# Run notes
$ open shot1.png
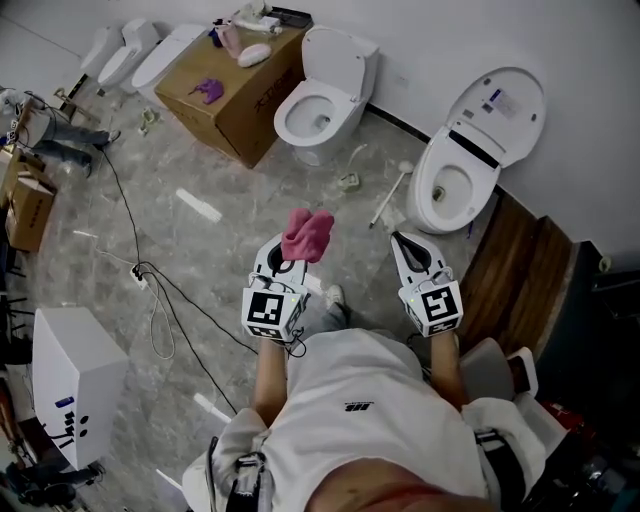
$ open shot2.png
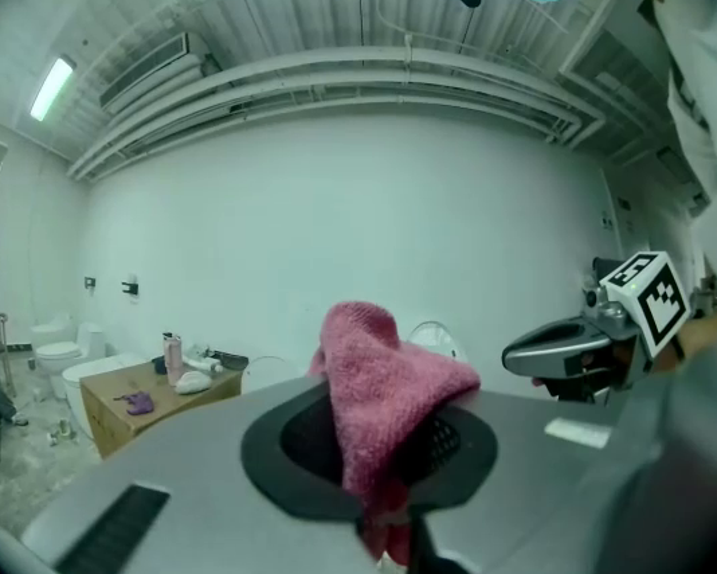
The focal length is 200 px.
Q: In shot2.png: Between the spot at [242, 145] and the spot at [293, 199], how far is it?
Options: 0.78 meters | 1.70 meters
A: 0.78 meters
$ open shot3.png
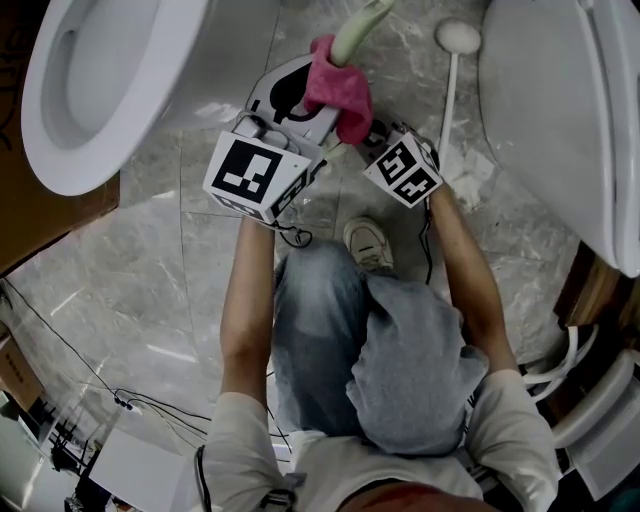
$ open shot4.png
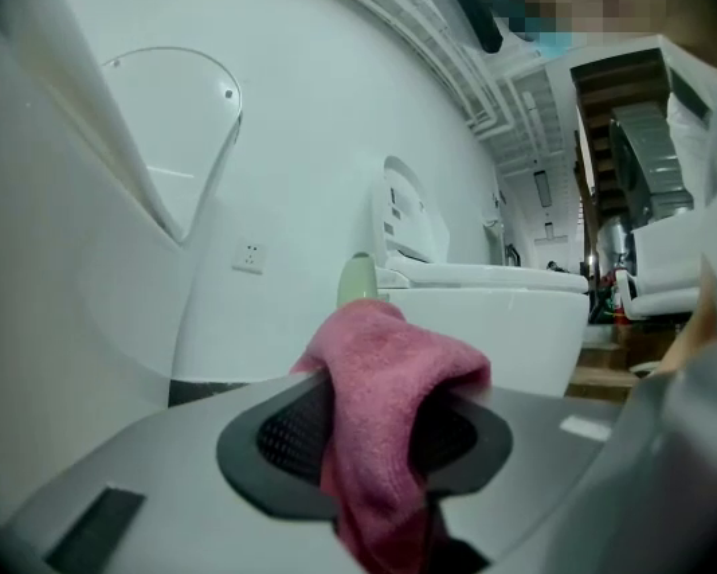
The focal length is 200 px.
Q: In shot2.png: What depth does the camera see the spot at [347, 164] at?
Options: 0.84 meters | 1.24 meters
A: 1.24 meters
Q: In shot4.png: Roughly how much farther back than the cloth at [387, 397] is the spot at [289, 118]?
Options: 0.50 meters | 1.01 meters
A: 0.50 meters
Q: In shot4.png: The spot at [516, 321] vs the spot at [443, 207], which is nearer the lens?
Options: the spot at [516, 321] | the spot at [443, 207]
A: the spot at [516, 321]
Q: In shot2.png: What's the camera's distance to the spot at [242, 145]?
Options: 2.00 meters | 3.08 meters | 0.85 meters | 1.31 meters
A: 1.31 meters
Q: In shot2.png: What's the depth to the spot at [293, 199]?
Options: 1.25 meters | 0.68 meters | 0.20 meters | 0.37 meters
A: 1.25 meters
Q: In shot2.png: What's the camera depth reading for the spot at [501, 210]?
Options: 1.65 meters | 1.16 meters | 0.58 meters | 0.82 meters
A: 1.16 meters
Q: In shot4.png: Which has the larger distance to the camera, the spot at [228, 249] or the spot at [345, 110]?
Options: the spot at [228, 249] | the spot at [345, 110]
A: the spot at [345, 110]
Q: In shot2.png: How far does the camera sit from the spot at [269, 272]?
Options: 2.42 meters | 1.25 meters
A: 1.25 meters
